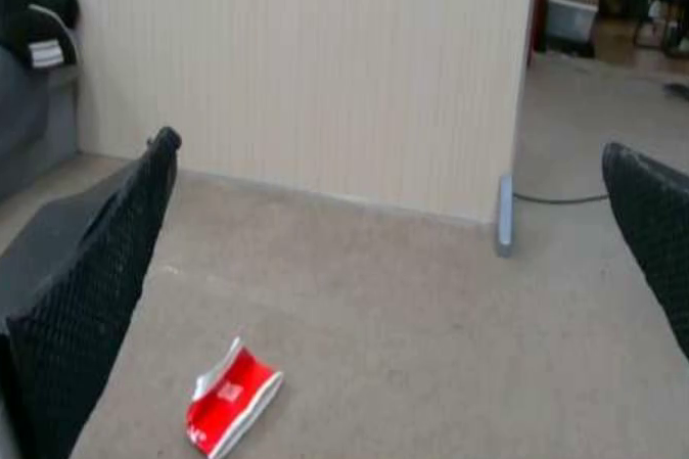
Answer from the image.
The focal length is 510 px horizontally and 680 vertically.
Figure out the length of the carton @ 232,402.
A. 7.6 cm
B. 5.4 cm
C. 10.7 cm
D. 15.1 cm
D. 15.1 cm

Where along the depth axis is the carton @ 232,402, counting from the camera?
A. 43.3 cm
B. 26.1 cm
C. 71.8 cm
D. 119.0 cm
C. 71.8 cm

